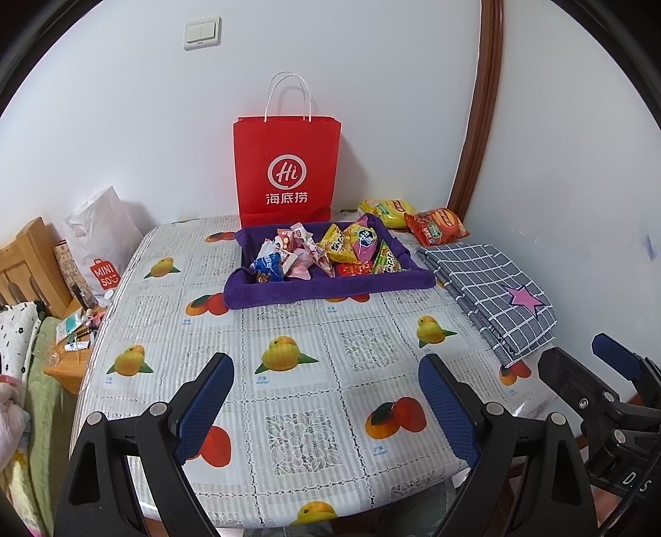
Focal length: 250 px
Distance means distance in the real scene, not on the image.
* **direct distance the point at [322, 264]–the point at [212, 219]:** 385 millimeters
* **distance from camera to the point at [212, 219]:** 644 millimeters
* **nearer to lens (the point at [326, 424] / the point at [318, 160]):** The point at [326, 424]
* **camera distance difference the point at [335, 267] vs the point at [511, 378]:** 180 millimeters
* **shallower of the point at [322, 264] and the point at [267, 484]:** The point at [267, 484]
